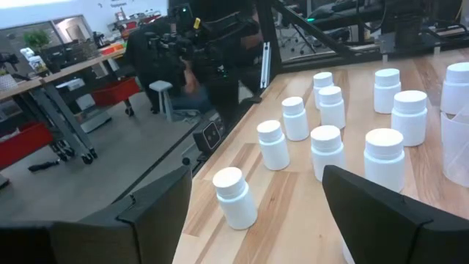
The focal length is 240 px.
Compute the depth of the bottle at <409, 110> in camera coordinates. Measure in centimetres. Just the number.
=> 30.9
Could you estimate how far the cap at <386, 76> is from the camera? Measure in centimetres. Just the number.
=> 38.7
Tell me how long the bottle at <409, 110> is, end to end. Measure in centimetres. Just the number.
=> 7.7
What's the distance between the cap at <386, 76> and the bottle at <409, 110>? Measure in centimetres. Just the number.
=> 10.3
